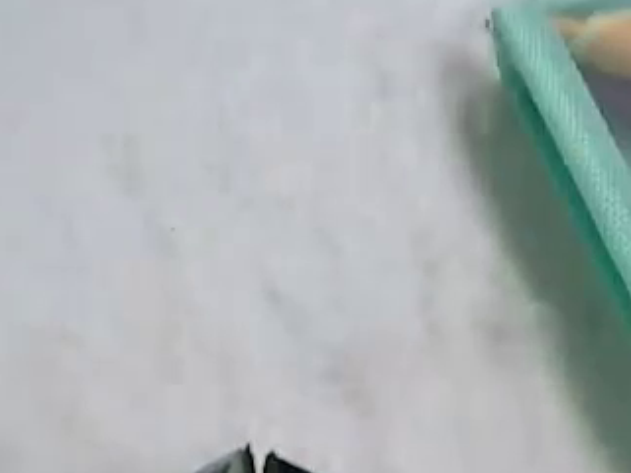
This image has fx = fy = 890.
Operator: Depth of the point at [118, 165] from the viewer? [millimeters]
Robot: 243
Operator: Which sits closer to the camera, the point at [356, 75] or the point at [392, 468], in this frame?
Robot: point at [392, 468]
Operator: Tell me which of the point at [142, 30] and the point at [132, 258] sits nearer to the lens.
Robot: point at [132, 258]
